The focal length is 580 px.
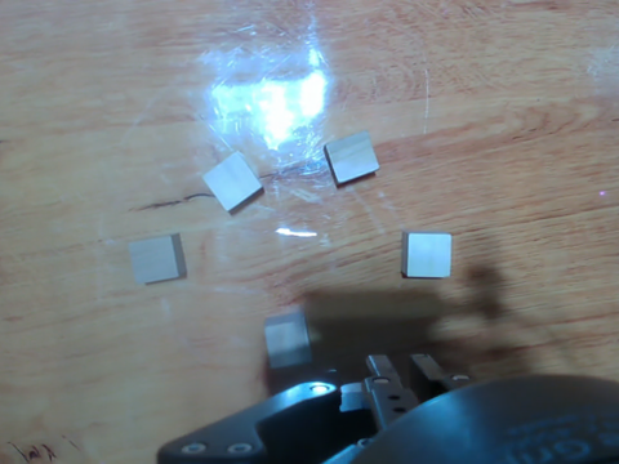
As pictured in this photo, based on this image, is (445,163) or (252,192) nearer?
(252,192)

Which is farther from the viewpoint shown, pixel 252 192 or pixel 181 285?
pixel 181 285

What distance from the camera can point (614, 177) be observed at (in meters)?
0.431

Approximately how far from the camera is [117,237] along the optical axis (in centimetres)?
42.2

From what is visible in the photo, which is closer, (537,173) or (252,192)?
(252,192)

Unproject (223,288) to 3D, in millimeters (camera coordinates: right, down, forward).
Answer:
(-63, 41, 428)

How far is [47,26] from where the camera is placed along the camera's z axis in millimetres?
408

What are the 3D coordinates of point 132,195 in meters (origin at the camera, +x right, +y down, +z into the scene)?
(-0.128, -0.027, 0.420)

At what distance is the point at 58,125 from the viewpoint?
0.415 metres

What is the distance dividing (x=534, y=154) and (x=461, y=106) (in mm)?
64

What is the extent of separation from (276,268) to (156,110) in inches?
5.62

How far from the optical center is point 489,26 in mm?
419

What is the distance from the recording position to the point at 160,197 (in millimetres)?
421

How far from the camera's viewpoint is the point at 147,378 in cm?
43.1

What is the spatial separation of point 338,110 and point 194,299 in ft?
0.570

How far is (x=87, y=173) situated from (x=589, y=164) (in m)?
0.364

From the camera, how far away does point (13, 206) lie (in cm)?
41.8

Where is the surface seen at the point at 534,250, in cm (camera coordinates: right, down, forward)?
(16.6, 1.4, 43.4)

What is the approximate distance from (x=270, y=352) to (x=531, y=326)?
7.73 inches

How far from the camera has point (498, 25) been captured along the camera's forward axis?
0.419 meters

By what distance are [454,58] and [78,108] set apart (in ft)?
0.888
